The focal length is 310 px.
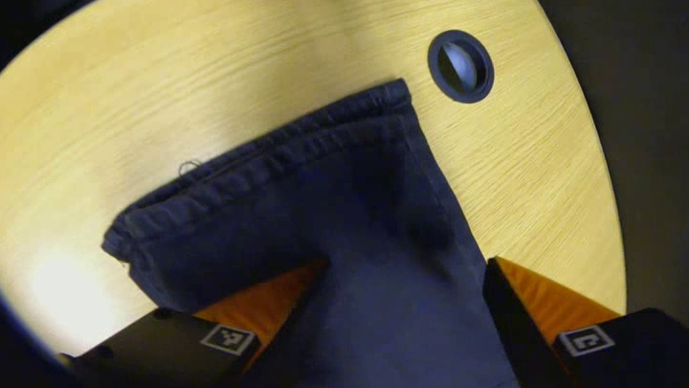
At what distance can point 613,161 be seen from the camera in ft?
0.681

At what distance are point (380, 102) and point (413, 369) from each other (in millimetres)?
183

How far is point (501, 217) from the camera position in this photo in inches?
7.26

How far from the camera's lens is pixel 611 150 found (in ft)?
0.665

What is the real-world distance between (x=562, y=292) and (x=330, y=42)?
0.170m

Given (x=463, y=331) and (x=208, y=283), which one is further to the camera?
(x=463, y=331)

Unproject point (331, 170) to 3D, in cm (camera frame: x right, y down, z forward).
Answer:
(-0.6, -1.3, 14.4)

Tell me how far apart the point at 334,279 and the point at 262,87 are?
0.355 ft

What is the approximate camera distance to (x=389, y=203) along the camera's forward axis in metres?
0.154

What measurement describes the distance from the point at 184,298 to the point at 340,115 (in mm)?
129

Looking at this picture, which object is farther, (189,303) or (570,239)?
(570,239)

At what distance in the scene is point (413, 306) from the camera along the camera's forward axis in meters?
0.161

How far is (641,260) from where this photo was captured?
23.3 centimetres

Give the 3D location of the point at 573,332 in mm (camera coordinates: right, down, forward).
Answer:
(63, 53, 65)

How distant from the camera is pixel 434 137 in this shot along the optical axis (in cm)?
16.2

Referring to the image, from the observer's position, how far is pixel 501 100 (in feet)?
0.575

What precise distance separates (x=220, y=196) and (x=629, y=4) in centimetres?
28.2

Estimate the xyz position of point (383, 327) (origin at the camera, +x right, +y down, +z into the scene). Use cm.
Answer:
(1.7, 8.4, 15.5)

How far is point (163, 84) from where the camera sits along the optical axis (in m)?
0.118

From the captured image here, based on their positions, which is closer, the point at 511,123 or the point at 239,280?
the point at 239,280

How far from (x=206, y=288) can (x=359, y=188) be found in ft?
0.313
